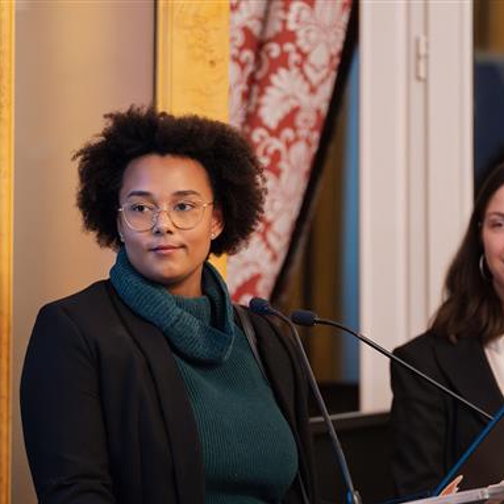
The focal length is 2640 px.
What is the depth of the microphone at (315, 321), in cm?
441.0
